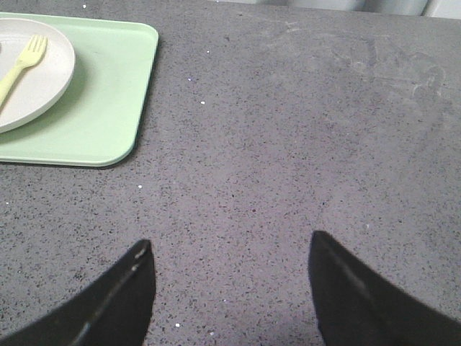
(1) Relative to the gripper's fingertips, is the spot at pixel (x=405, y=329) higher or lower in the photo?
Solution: lower
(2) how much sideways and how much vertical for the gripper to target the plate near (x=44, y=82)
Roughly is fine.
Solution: left: 9 inches, up: 0 inches
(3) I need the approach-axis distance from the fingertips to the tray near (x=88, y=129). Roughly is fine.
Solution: ~11 inches
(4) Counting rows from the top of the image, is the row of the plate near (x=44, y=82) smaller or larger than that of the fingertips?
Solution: smaller
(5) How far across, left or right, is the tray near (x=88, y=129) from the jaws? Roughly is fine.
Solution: left: 6 inches
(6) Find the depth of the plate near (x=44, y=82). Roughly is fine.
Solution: ~18 inches
